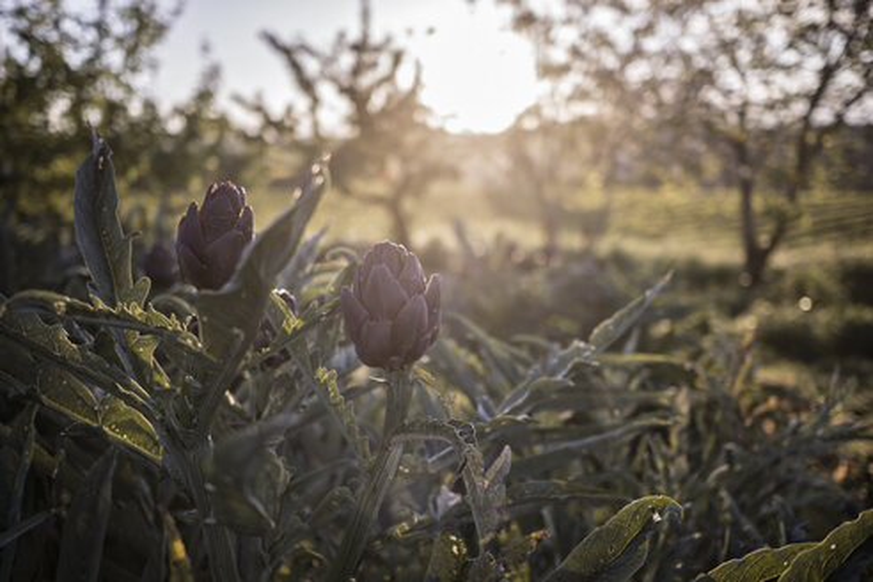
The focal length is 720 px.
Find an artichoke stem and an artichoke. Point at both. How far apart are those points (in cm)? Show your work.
Artichoke stem: pixel (396, 400), depth ≈ 59.3 cm
Artichoke: pixel (391, 307), depth ≈ 57.5 cm
Offset across the image ≈ 7.7 cm
Depth offset = 59.3 − 57.5 = 1.8 cm
Total distance = √(offset across the image² + depth offset²) = √(7.7² + 1.8²) = 7.9 cm
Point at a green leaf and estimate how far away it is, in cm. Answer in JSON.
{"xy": [256, 274], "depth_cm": 47.2}
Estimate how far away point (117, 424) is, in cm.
60.8
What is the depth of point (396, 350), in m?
0.568
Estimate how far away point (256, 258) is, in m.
0.466
